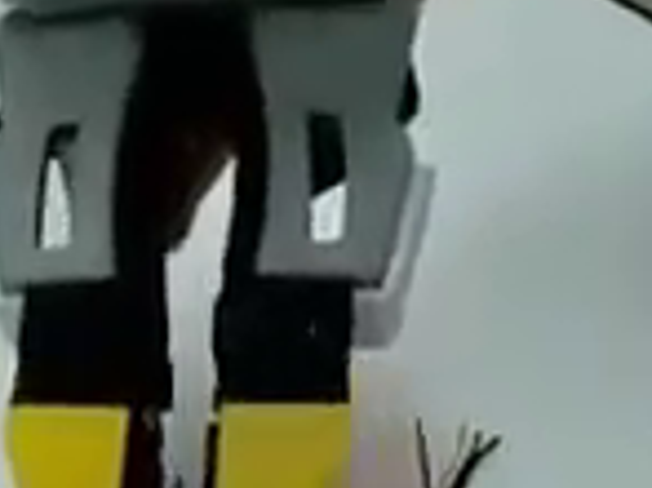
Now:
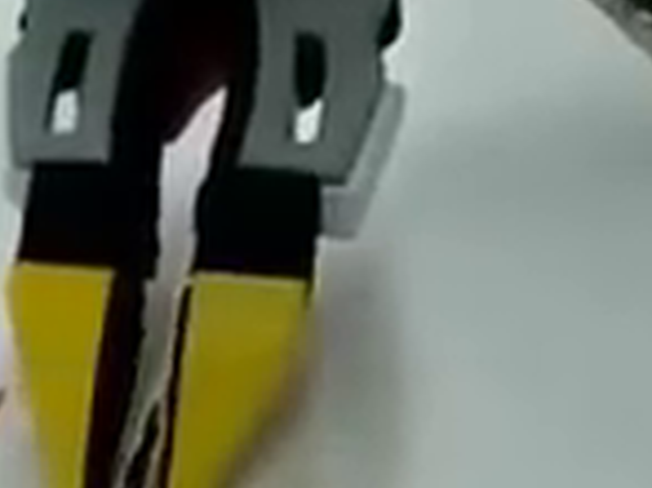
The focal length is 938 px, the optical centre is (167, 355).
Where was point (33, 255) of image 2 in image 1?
moved
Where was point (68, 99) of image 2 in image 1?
moved
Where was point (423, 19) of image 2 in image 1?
[503, 63]
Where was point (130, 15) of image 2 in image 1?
moved
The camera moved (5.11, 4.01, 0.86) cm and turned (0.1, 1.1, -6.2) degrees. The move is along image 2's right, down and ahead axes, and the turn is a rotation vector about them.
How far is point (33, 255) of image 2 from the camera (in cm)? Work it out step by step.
Match in image 1: it moved, so can't triangulate
Depth ≈ 17.9 cm
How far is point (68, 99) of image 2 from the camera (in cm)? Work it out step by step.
Match in image 1: it moved, so can't triangulate
Depth ≈ 18.9 cm
